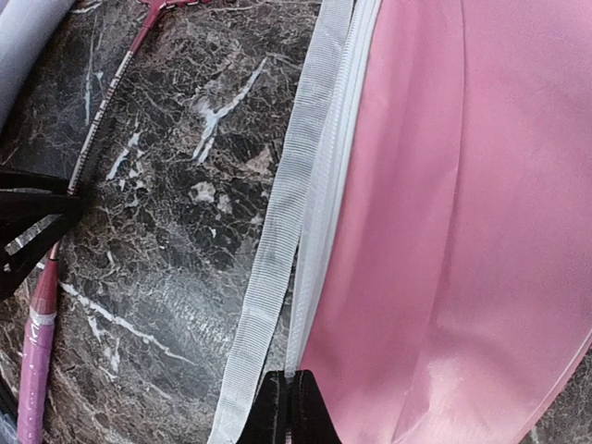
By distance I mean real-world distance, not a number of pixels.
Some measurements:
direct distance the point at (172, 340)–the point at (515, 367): 19.0 cm
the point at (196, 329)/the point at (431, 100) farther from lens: the point at (196, 329)
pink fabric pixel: (453, 203)
